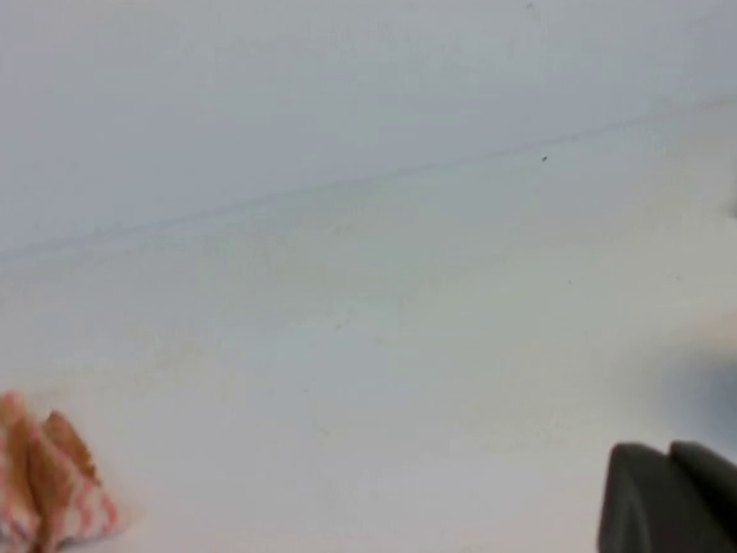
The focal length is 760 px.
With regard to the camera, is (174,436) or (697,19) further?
(697,19)

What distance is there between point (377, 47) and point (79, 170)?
0.758 feet

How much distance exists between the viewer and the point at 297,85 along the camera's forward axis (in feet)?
1.788

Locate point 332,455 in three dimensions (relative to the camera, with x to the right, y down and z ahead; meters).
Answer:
(-0.019, 0.096, 0.406)

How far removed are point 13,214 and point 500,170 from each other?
0.363 metres

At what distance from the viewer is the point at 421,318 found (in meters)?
0.473

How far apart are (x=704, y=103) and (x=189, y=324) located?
42.8cm

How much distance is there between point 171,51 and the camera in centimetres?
51.4

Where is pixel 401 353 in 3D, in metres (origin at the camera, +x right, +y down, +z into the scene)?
(0.020, 0.046, 0.454)

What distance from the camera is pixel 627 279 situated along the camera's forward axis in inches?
18.74

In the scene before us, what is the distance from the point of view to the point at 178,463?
41.5 cm

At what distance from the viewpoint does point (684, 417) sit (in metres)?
0.398

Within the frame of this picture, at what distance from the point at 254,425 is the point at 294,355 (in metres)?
0.054

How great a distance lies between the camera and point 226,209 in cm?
58.5

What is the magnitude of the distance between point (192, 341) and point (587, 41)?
13.75 inches

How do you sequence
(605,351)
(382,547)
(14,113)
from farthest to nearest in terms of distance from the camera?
1. (14,113)
2. (605,351)
3. (382,547)

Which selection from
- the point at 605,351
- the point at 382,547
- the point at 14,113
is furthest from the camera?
the point at 14,113

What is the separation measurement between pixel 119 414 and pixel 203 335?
0.233 ft

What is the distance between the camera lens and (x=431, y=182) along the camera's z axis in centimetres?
57.7

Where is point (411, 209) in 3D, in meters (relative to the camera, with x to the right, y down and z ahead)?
(0.031, -0.048, 0.555)

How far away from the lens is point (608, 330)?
0.448 meters

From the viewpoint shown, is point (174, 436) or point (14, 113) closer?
point (174, 436)
